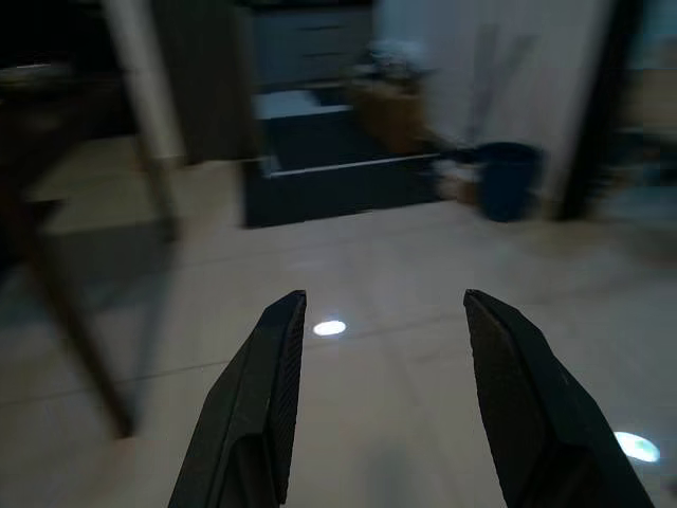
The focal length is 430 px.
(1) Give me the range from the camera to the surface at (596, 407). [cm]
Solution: approx. 7.7 cm
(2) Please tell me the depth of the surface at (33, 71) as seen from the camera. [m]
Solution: approx. 1.038 m
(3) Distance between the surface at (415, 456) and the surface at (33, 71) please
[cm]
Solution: approx. 125.0 cm
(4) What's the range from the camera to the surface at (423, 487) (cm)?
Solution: approx. 84.7 cm
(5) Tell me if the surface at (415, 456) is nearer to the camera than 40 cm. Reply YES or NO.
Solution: NO
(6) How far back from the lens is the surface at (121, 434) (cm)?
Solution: approx. 95.4 cm
